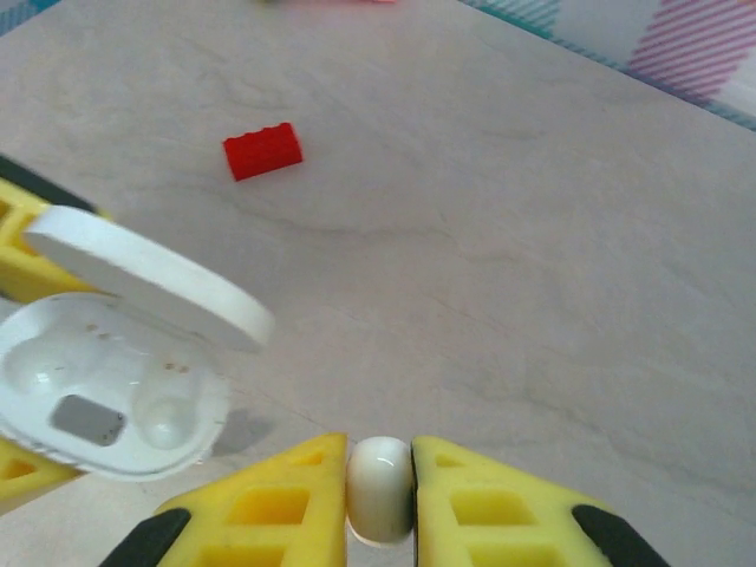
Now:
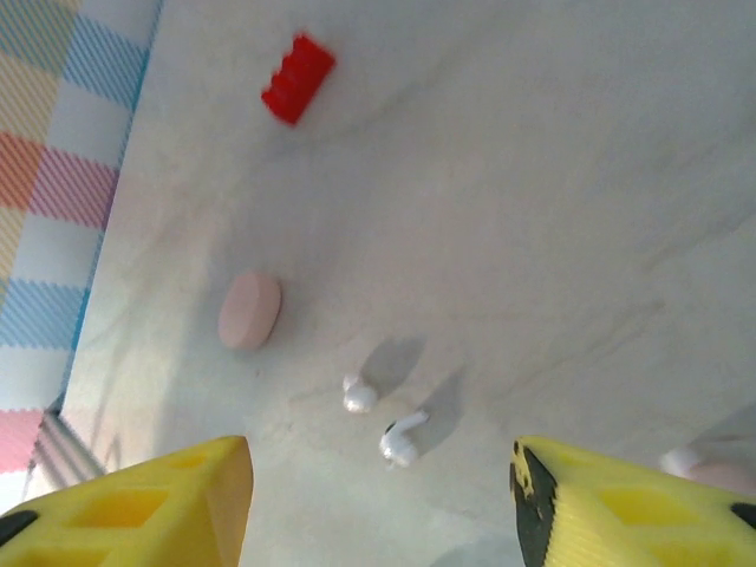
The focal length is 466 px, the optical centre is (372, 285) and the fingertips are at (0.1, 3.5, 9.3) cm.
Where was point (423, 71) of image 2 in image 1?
[365, 226]
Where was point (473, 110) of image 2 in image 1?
[387, 280]
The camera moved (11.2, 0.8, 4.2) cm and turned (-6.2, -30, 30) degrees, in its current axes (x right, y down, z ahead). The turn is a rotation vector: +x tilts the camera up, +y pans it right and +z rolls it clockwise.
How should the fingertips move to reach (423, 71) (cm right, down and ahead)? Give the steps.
In image 1: (365, 226)
Lens distortion: small
With the camera's turn undone = (365, 226) rotated by (6.2, 30, -30) degrees = (571, 108)
Shift in x = 571 − 423 = 148 px
Pixels from centre = 571 − 372 = 199 px
Depth = (focal length × move right − pixels from centre × move ahead) / shift = (466 × 11.2 − 199 × 4.2) / 148 = (5219.2 − 835.8) / 148 = 4383.4 / 148 = 29.6 cm
Right of the camera = (x − centre x) × depth / focal length = (423 − 372) × 29.6 / 466 = 3.2 cm
Down from the camera = (y − centre y) × depth / focal length = (71 − 285) × 29.6 / 466 = -13.6 cm
Offset = (right, down, depth) − fingertips = (3.2, -13.6, 29.6) − (0.1, 3.5, 9.3) = (3.1, -17.1, 20.3) cm
Is that point where the fingertips would close? no
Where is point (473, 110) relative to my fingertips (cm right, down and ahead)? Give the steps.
In image 1: (387, 280)
Lens distortion: small
With the camera's turn undone = (387, 280) rotated by (6.2, 30, -30) degrees = (629, 146)
Shift in x = 629 − 473 = 156 px
Pixels from centre = 629 − 372 = 257 px
Depth = (focal length × move right − pixels from centre × move ahead) / shift = (466 × 11.2 − 257 × 4.2) / 156 = (5219.2 − 1079.4) / 156 = 4139.8 / 156 = 26.5 cm
Right of the camera = (x − centre x) × depth / focal length = (473 − 372) × 26.5 / 466 = 5.7 cm
Down from the camera = (y − centre y) × depth / focal length = (110 − 285) × 26.5 / 466 = -10.0 cm
Offset = (right, down, depth) − fingertips = (5.7, -10.0, 26.5) − (0.1, 3.5, 9.3) = (5.6, -13.5, 17.2) cm
Is that point where the fingertips would close? no
